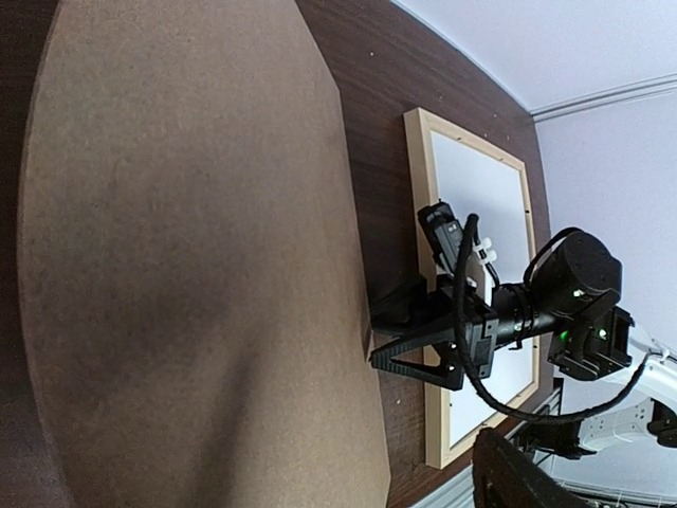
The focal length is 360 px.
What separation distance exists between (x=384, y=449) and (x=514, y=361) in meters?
0.327

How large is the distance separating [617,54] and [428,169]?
600mm

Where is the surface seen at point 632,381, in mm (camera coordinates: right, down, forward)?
(280, 115, 260)

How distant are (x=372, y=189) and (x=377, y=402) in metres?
0.215

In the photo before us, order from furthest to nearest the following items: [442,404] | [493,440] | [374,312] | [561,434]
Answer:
1. [561,434]
2. [442,404]
3. [374,312]
4. [493,440]

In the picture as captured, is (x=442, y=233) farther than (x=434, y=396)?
No

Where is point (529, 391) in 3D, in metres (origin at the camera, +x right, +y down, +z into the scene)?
(0.340, 0.236, 0.577)

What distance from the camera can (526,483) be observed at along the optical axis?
0.061 metres

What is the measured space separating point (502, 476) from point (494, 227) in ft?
1.634

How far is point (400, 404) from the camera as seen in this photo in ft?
1.220

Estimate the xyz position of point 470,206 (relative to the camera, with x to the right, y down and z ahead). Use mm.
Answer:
(171, -80, 471)

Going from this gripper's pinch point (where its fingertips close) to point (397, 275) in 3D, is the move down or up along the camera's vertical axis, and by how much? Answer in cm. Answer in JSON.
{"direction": "up", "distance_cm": 4.1}

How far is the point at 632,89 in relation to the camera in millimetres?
613

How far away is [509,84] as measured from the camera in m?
0.688

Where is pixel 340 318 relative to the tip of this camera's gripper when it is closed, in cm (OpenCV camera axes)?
(-0.7, -1.4, 16.6)

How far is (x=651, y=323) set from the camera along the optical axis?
615 mm

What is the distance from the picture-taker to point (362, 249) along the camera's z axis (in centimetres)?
34.9

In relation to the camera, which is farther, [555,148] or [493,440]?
[555,148]

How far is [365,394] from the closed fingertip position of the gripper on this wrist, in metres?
0.207

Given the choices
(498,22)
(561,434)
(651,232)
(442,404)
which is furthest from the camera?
(651,232)

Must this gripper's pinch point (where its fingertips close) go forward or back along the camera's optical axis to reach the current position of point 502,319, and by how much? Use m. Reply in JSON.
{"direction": "forward", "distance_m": 0.191}

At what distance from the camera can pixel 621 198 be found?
0.678m

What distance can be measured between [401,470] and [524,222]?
0.477m

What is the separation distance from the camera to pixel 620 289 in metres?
0.237

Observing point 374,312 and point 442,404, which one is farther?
point 442,404

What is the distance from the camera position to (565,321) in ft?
0.937

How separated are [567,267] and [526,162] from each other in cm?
55.3
